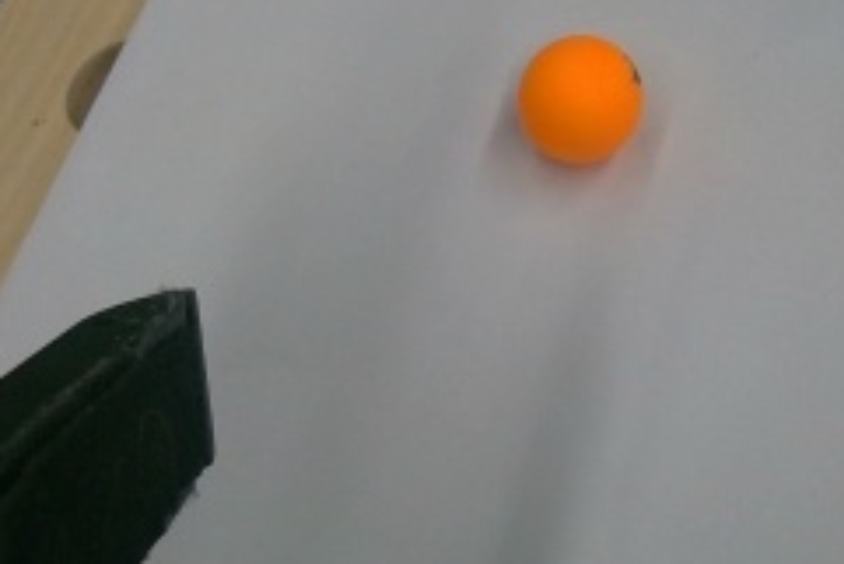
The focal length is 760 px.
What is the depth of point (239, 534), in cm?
23.8
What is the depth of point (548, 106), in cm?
23.5
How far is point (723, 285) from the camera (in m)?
0.243
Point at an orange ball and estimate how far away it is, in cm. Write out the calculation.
Pixel: (579, 96)
Opposite edges: (581, 36), (581, 162)
Span in pixels = 162 - 36 = 126 px
Real span ≈ 3.9 cm
Distance from the camera = focal length * real span / span in pixels = 760 * 3.9 / 126 = 23.5 cm
